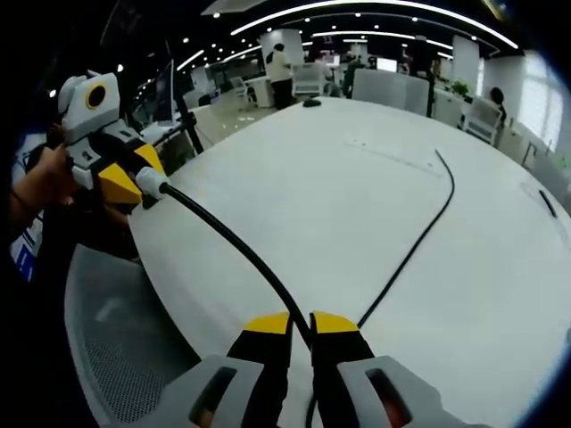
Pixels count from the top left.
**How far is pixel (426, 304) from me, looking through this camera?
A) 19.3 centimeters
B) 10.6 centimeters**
A

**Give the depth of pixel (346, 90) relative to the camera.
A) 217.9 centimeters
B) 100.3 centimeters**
A

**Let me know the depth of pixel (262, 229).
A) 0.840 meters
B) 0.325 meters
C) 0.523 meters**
B

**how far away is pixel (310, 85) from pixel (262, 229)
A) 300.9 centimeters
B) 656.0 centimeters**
A

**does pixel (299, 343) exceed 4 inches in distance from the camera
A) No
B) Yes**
B

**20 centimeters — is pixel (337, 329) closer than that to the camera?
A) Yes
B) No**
A

